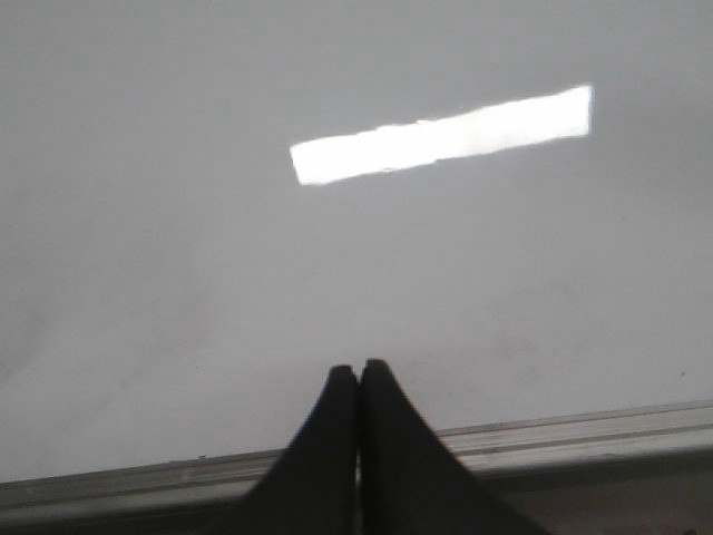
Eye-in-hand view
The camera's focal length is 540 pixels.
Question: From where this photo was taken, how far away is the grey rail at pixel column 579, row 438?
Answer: about 9.0 inches

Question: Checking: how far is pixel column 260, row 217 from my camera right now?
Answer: about 10.9 inches

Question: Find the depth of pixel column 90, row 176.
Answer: about 11.6 inches

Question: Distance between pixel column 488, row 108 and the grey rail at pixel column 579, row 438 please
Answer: about 6.3 inches

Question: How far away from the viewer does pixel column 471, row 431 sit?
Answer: about 9.2 inches

